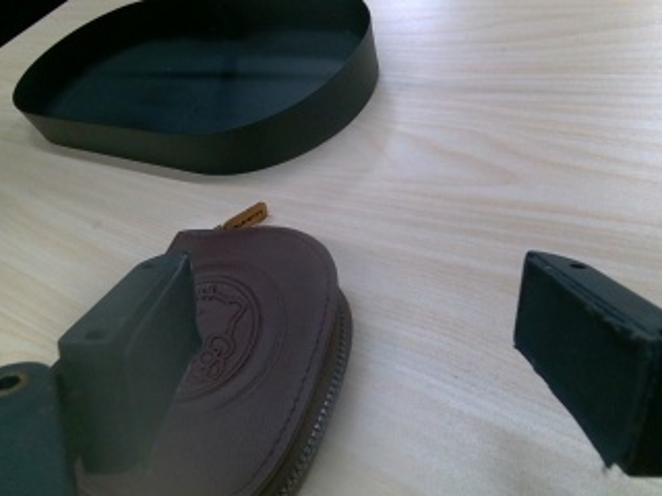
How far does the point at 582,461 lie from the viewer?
12.8 centimetres

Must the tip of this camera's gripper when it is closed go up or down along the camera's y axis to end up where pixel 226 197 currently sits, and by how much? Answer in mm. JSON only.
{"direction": "up", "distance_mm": 35}

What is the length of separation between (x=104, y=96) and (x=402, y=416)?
13.38 inches

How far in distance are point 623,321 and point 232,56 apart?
1.072ft

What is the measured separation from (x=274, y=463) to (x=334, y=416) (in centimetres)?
3.6

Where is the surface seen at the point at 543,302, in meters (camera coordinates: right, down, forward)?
(0.042, 0.011, 0.091)

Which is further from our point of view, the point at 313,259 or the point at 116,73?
the point at 116,73

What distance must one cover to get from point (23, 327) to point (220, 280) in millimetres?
123

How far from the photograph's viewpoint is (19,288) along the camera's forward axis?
0.234 meters

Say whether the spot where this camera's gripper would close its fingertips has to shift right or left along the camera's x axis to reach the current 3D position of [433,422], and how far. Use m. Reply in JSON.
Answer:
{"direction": "right", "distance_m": 0.028}

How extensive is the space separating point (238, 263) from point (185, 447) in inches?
2.65

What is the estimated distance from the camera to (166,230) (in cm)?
23.2

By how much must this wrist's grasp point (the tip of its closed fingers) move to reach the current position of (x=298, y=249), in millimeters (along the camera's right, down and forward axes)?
(-17, -8, 55)

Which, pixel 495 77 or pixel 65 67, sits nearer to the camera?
pixel 495 77

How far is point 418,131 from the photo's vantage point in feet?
0.759

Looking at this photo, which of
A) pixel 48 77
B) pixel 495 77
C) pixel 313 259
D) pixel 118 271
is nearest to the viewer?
pixel 313 259

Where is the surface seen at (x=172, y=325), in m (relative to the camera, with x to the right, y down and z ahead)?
(-0.029, 0.014, 0.082)

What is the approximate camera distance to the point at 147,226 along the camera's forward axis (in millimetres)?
239

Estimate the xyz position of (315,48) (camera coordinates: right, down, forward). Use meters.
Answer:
(-0.011, -0.136, 0.305)

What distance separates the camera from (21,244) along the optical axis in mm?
257

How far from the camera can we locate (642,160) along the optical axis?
0.187 meters

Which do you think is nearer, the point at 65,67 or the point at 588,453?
the point at 588,453

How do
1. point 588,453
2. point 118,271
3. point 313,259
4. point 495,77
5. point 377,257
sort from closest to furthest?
1. point 588,453
2. point 313,259
3. point 377,257
4. point 118,271
5. point 495,77

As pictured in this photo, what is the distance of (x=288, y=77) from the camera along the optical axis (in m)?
0.293

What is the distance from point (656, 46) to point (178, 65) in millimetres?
310

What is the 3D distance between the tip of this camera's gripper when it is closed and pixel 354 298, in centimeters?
6.8

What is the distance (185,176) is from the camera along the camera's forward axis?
258mm
